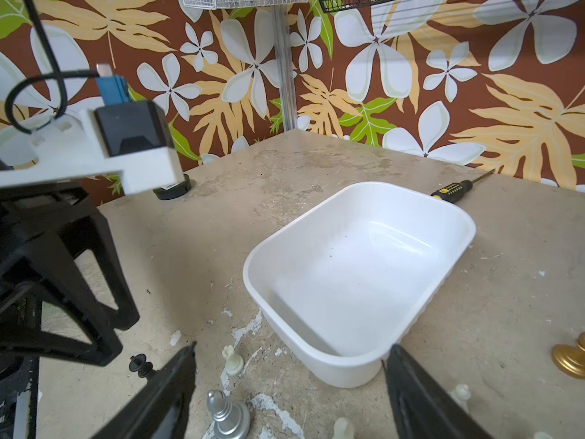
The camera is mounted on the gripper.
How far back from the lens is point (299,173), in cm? It's roughly 56.6 cm from the lens.
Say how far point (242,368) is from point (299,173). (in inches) They're about 16.0 in apart.
